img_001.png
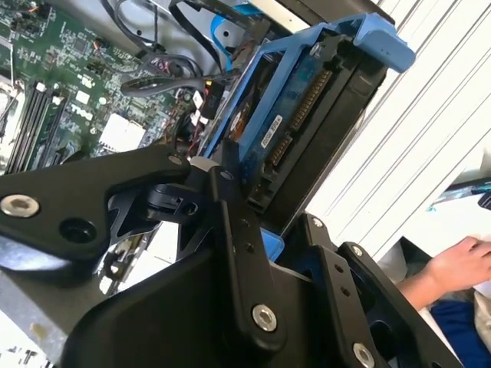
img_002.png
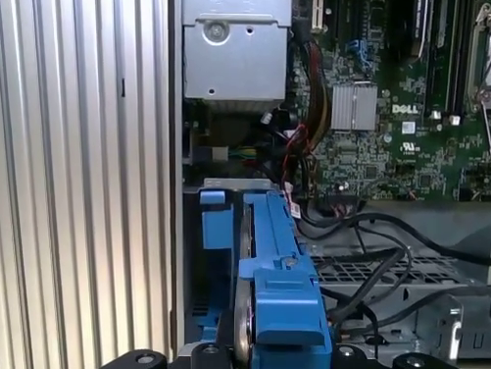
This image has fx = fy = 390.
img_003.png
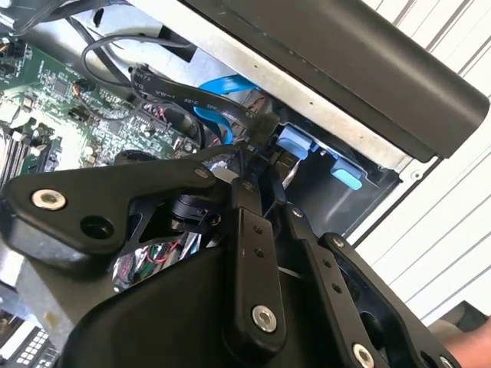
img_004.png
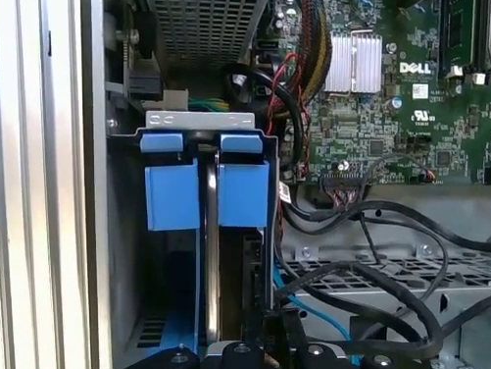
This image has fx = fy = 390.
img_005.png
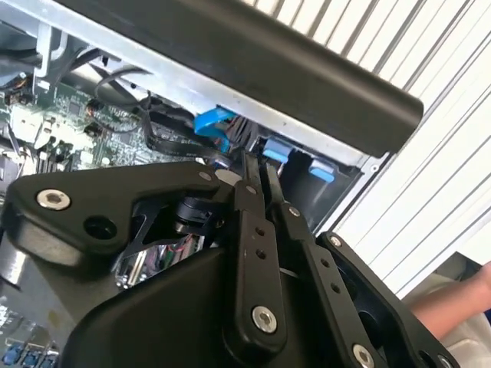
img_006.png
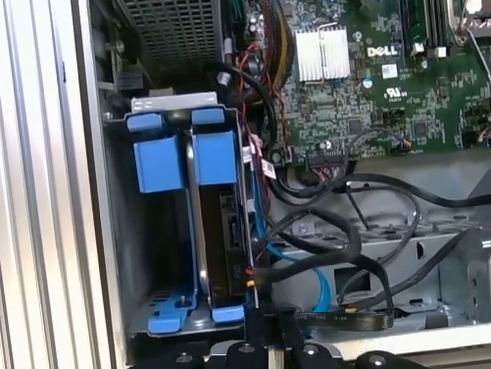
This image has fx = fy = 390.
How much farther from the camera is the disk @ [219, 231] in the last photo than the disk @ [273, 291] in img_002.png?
3.7 inches
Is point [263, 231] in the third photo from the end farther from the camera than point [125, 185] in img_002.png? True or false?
false
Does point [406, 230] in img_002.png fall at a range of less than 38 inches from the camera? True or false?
true
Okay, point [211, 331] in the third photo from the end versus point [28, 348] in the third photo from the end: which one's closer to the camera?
point [211, 331] in the third photo from the end
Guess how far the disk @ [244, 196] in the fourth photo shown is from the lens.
6.4 inches
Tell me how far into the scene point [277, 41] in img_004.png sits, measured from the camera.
11.6 inches
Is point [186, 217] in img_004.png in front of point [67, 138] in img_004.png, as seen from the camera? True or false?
true
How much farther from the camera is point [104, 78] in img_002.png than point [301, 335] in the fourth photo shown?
10.7 inches
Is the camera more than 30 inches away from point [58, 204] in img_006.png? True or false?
false
